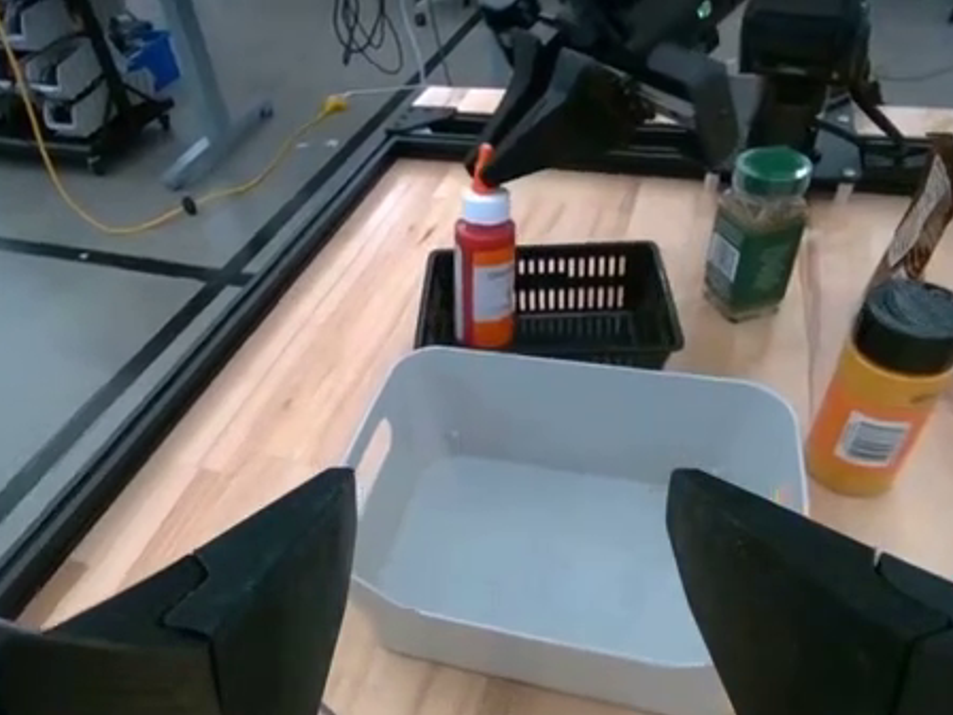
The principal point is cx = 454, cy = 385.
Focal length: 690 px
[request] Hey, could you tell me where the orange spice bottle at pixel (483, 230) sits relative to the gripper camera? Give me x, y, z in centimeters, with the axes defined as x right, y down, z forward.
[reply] 1.6, -8.3, 37.1
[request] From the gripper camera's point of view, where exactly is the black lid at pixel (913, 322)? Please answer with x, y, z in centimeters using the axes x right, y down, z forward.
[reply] 20.3, -2.8, 30.1
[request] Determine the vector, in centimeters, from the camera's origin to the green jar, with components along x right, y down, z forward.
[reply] 19.1, -11.0, 42.5
